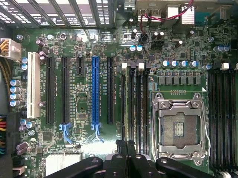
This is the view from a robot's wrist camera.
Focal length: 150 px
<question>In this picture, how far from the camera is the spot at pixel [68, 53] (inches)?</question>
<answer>Roughly 8.1 in.</answer>
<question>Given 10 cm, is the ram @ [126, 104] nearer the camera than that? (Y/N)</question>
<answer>N.</answer>
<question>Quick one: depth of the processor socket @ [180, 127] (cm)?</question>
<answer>Roughly 20.6 cm.</answer>
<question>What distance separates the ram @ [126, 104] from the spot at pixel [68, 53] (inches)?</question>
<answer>Roughly 4.3 in.</answer>
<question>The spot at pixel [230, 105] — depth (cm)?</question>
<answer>Roughly 20.9 cm.</answer>
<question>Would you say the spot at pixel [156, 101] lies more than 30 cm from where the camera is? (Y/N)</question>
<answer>N.</answer>
